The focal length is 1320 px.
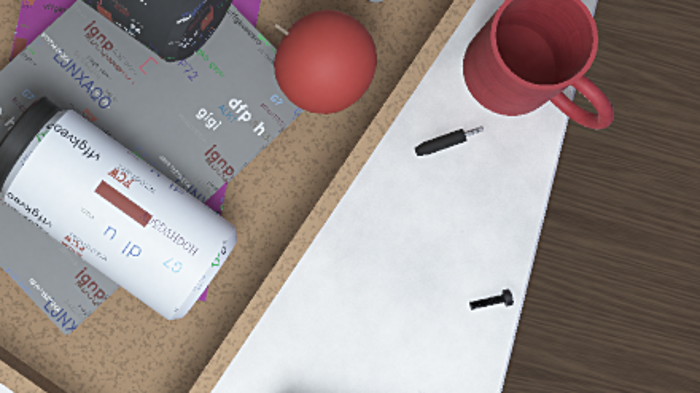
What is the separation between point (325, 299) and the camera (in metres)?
0.887

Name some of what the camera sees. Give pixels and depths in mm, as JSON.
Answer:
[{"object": "plug", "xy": [444, 142], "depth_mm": 897}]

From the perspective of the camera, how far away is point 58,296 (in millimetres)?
843

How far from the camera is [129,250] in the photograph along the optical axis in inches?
31.06

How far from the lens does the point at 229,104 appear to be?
86.7 centimetres

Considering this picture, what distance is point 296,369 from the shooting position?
2.887 ft

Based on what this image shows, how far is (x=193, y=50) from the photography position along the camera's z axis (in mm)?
847

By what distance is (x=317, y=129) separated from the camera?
89.5 centimetres

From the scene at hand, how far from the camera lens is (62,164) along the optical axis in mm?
782
